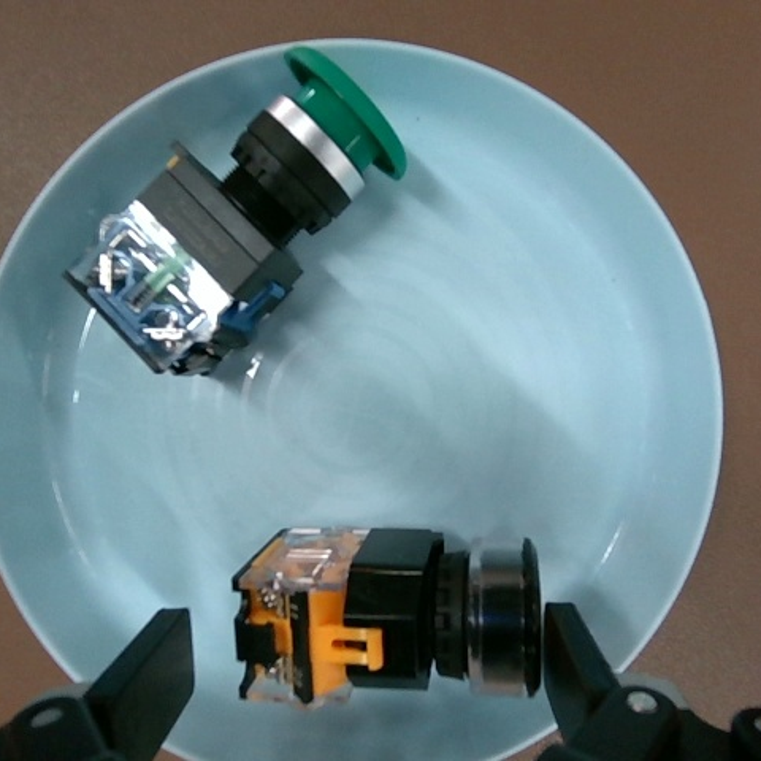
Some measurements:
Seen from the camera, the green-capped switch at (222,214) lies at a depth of 14.1cm.
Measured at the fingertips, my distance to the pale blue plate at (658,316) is 11.1cm.
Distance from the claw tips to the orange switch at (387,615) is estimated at 3.5cm.
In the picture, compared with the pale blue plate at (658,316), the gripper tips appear lower.
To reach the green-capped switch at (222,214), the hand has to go left.
